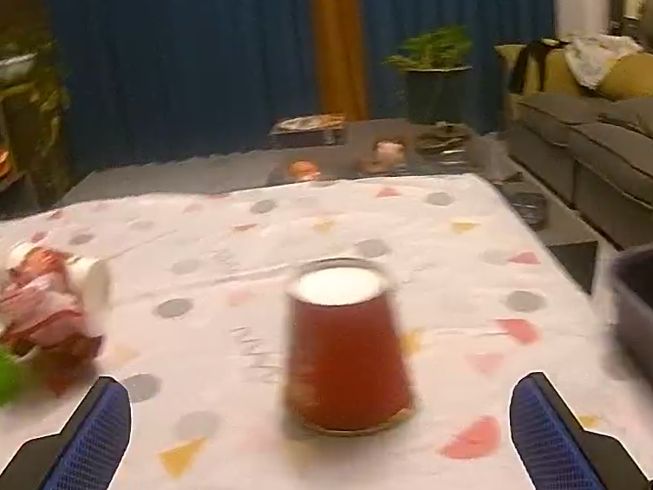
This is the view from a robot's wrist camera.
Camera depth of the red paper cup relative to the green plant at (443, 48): closer.
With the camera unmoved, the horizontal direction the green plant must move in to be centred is left.
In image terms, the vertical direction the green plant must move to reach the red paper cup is down.
